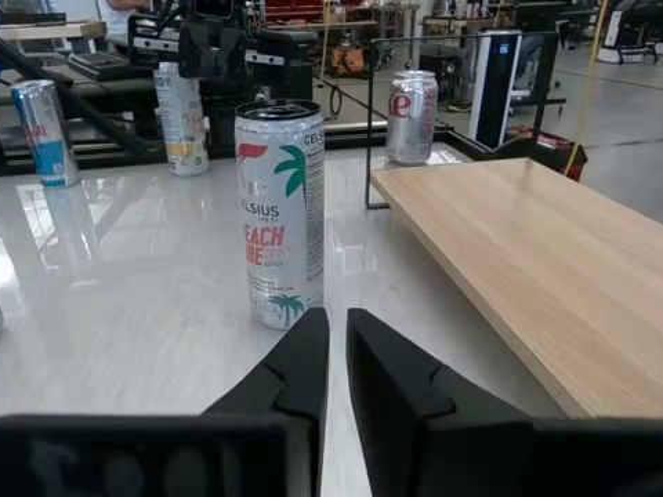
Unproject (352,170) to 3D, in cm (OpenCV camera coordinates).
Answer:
(3.0, -11.3, 65.6)

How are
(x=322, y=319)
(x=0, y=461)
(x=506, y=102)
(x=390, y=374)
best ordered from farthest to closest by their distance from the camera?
(x=506, y=102)
(x=322, y=319)
(x=390, y=374)
(x=0, y=461)

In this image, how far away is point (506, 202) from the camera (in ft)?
1.407

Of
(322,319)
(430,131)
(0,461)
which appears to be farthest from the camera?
(430,131)

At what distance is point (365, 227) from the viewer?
492 mm

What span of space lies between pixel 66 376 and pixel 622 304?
36.1 centimetres

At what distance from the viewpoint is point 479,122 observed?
2214mm

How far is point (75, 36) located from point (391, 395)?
7.581ft

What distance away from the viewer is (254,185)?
27.7 cm

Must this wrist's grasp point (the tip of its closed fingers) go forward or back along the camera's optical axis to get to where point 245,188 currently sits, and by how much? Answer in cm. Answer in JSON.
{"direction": "forward", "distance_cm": 17.5}

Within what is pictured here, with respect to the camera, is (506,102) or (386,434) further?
(506,102)

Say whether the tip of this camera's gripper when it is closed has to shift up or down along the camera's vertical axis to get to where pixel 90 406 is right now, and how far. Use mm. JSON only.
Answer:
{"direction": "down", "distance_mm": 80}

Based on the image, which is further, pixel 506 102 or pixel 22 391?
pixel 506 102

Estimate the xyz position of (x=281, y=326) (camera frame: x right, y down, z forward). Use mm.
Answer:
(-38, 58, 329)

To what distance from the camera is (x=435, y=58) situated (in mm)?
4183

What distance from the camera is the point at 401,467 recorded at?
0.072 meters

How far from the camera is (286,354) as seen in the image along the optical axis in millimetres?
78

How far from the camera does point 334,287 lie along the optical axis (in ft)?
1.274

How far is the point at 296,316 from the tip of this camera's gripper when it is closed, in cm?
21.9

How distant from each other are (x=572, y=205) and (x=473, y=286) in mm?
181

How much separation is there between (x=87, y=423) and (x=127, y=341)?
0.323m

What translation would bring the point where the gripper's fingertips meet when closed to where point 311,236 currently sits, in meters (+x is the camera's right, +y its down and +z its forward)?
(-0.016, -0.027, 0.191)

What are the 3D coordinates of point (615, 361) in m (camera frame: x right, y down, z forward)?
(0.147, 0.059, 0.242)

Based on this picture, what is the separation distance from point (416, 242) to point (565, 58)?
473.7cm

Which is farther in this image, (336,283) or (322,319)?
(336,283)

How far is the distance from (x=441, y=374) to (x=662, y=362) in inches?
9.07

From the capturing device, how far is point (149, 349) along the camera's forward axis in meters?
0.315
